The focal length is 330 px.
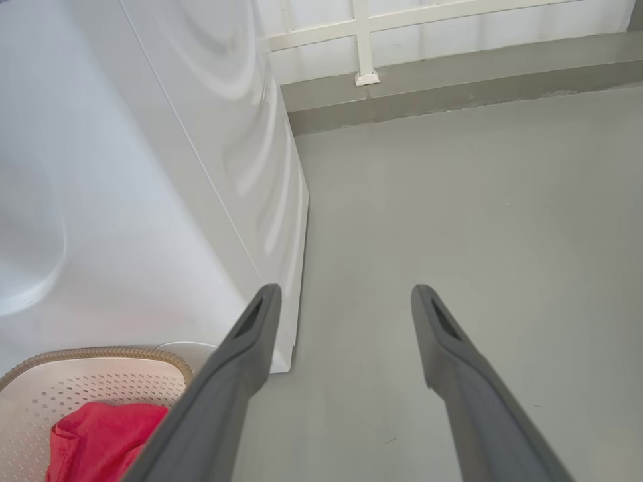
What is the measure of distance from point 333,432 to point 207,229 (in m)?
0.30

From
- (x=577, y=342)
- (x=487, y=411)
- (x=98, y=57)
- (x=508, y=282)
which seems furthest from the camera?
(x=508, y=282)

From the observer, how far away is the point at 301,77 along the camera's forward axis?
1.04 metres

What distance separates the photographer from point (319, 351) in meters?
0.48

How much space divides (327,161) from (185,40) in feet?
1.94

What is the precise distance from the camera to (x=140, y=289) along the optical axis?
31.5 cm

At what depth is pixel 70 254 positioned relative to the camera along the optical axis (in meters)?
0.28

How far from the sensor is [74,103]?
0.621 ft

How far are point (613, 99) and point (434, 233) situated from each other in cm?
65.6

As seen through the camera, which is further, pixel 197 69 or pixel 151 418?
pixel 151 418

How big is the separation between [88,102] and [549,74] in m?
1.04

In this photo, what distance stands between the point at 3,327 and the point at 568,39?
56.56 inches

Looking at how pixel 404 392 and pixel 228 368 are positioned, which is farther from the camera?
pixel 404 392

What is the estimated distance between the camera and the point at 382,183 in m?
0.73

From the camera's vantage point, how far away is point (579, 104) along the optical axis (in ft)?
2.60

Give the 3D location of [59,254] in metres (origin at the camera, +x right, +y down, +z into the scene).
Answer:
(-0.226, 0.012, 0.288)

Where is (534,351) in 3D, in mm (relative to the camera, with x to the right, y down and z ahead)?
(279, 145, 415)

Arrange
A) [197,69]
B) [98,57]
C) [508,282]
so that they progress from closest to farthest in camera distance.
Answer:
[98,57] → [197,69] → [508,282]

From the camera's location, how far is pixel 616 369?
37.6cm

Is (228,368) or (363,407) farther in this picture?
(363,407)

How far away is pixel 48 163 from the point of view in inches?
8.64

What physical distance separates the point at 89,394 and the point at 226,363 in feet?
1.67

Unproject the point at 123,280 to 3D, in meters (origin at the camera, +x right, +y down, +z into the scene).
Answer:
(-0.181, 0.037, 0.306)
